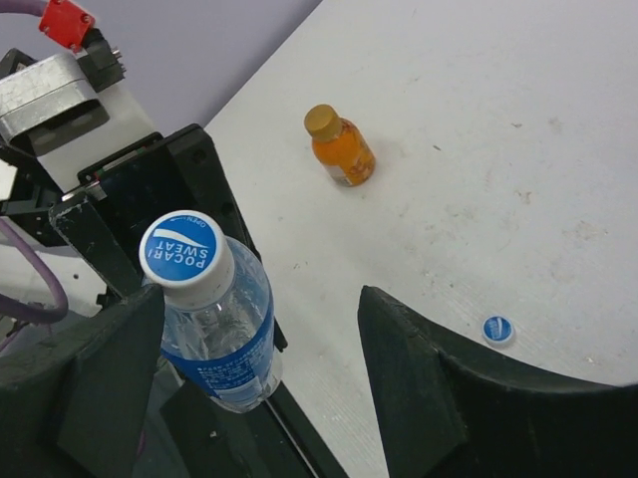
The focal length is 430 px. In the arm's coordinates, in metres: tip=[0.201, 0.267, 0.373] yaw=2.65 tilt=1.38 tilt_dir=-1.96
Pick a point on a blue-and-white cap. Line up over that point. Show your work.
Blue-and-white cap: at (185, 253)
Spot straight below the gripper: (448, 403)
Error right in the picture ≈ -0.016 m
Error up in the picture ≈ 0.009 m
Picture right, in the arm's axes = (cos(yaw), sin(yaw)) = (cos(2.65), sin(2.65)) = (-0.882, 0.472)
Picture up, in the arm's axes = (-sin(yaw), cos(yaw)) = (-0.472, -0.882)
Move = error right · picture right + error up · picture up = -0.016 · (-0.882, 0.472) + 0.009 · (-0.472, -0.882) = (0.010, -0.015) m
Target = tip + move = (0.201, 0.267) + (0.010, -0.015) = (0.211, 0.252) m
Distance to move = √(0.010² + (-0.015)²) = 0.018 m
Lined up before moving (within 0.02 m)? 0.018 < 0.02, so yes
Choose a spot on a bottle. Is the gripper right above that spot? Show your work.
Bottle: at (341, 148)
Spot straight below the gripper: (448, 403)
Error right in the picture ≈ -0.058 m
Error up in the picture ≈ 0.291 m
Picture right, in the arm's axes = (cos(yaw), sin(yaw)) = (cos(2.65), sin(2.65)) = (-0.882, 0.472)
Picture up, in the arm's axes = (-sin(yaw), cos(yaw)) = (-0.472, -0.882)
Move = error right · picture right + error up · picture up = -0.058 · (-0.882, 0.472) + 0.291 · (-0.472, -0.882) = (-0.086, -0.284) m
Target = tip + move = (0.201, 0.267) + (-0.086, -0.284) = (0.115, -0.017) m
Distance to move = √((-0.086)² + (-0.284)²) = 0.297 m
Lined up (within 0.02 m)? 0.297 ≥ 0.02, so no
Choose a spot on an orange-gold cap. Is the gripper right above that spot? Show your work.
Orange-gold cap: at (323, 123)
Spot straight below the gripper: (448, 403)
Error right in the picture ≈ -0.064 m
Error up in the picture ≈ 0.302 m
Picture right, in the arm's axes = (cos(yaw), sin(yaw)) = (cos(2.65), sin(2.65)) = (-0.882, 0.472)
Picture up, in the arm's axes = (-sin(yaw), cos(yaw)) = (-0.472, -0.882)
Move = error right · picture right + error up · picture up = -0.064 · (-0.882, 0.472) + 0.302 · (-0.472, -0.882) = (-0.086, -0.297) m
Target = tip + move = (0.201, 0.267) + (-0.086, -0.297) = (0.115, -0.030) m
Distance to move = √((-0.086)² + (-0.297)²) = 0.309 m
Lined up (within 0.02 m)? 0.309 ≥ 0.02, so no
